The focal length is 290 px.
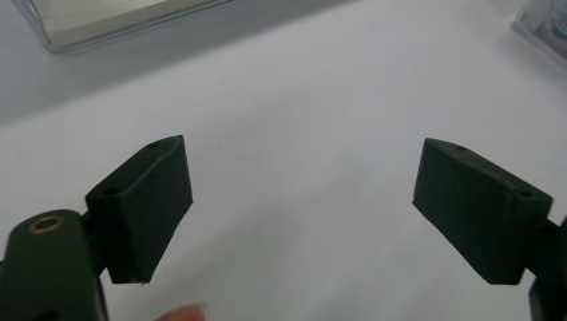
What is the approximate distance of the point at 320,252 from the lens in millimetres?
137

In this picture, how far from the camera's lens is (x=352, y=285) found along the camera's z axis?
130 mm

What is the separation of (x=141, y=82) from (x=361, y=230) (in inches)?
6.16

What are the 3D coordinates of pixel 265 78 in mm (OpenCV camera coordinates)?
(-12, -54, 190)

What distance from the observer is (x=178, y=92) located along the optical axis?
17.7 centimetres

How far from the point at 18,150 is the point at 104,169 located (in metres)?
0.047

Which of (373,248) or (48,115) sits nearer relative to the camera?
(373,248)

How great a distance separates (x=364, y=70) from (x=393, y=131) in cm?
5.3

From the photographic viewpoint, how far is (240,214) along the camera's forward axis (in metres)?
0.143

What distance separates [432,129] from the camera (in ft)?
0.588

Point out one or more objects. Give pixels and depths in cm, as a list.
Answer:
- box (544, 26): 23.2 cm

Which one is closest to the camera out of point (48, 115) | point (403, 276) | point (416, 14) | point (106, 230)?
point (106, 230)

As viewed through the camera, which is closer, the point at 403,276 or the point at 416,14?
the point at 403,276

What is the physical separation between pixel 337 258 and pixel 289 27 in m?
0.169

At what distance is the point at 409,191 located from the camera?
156 millimetres

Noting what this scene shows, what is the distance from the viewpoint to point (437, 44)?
221 millimetres

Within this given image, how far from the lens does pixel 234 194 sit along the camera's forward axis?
0.484 ft

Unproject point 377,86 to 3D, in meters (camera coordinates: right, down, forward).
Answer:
(0.063, -0.050, 0.194)
